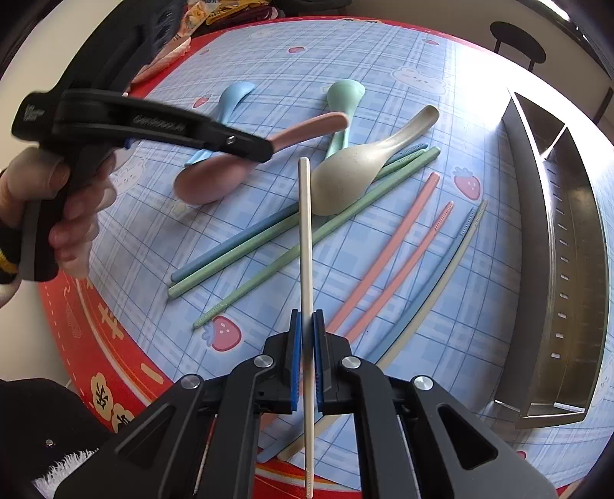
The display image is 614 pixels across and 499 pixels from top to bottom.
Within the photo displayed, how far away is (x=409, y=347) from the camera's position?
12.1cm

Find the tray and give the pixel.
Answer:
[568, 230]

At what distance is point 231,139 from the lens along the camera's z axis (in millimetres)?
121

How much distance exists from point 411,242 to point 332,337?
0.083 m

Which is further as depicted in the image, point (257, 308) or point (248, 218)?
point (248, 218)

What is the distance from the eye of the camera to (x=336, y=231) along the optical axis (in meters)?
0.152

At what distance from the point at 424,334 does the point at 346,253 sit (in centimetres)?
7.0

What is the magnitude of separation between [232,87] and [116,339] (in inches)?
11.54

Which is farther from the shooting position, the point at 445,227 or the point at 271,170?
the point at 271,170

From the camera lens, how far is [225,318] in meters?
0.149

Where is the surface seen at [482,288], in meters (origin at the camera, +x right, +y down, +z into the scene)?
(0.116, 0.021, 0.121)

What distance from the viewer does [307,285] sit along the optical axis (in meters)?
0.118

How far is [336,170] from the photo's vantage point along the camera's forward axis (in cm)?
14.4

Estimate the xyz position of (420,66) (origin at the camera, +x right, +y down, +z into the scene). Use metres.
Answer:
(0.144, -0.236, 0.198)

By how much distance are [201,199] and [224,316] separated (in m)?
0.088

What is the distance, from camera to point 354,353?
0.127 metres

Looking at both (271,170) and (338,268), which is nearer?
(338,268)

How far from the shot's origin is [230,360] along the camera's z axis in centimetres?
13.9
